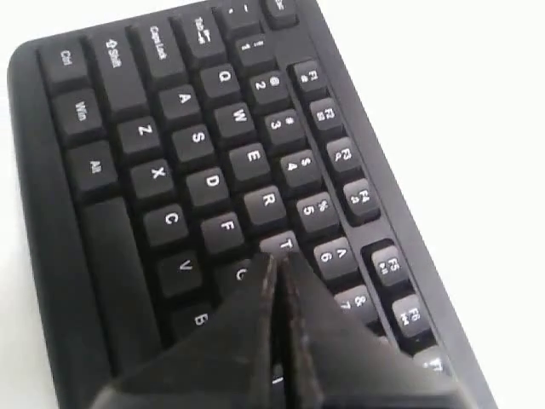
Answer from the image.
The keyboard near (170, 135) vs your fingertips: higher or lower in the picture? Higher.
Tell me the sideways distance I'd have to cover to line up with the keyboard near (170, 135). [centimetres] 4.2 cm left.
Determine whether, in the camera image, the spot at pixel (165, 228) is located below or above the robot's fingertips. Above.
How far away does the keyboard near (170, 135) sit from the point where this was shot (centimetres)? 17.1 cm.
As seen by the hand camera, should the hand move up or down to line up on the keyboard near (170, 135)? Up.
